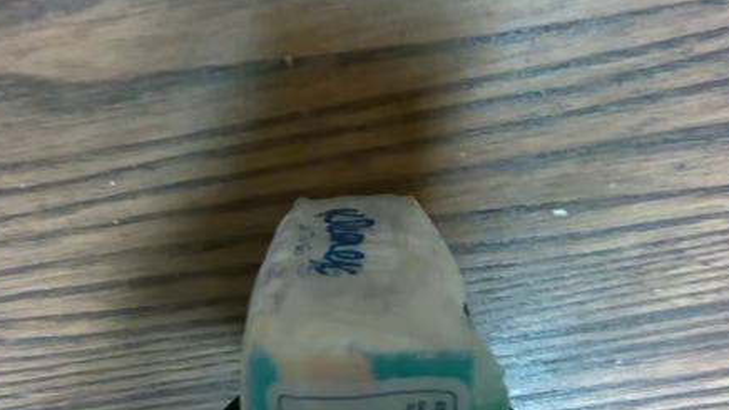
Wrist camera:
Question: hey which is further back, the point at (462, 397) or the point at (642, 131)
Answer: point at (642, 131)

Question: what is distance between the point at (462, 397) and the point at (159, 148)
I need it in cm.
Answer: 6.6

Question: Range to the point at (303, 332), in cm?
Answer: 6.3

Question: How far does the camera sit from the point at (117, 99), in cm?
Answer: 9.3

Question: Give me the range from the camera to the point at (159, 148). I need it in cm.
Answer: 9.5

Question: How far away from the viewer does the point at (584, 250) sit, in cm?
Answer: 10.1

